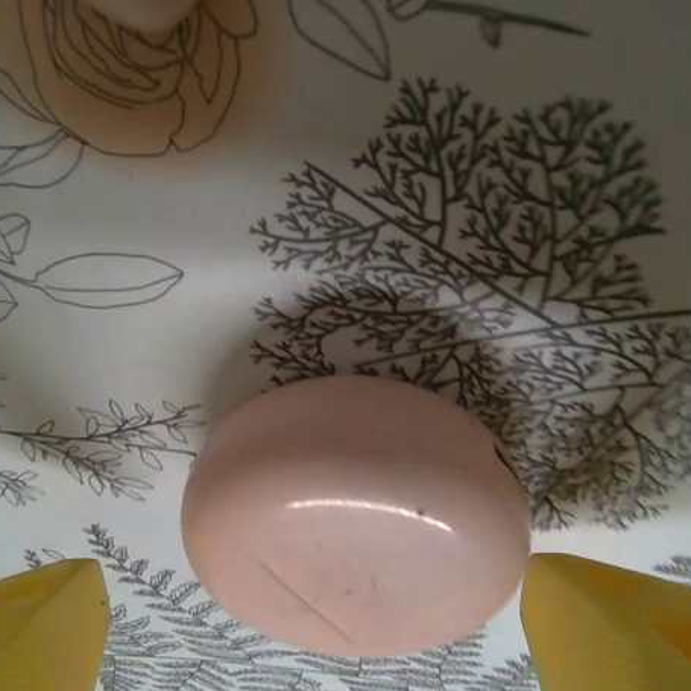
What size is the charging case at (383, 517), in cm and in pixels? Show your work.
Actual span ≈ 4.7 cm
Edges: (183, 517), (529, 517)
Span in pixels = 529 - 183 = 346 px
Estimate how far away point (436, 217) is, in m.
0.068
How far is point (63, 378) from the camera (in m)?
0.090
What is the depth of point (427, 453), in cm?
7.0
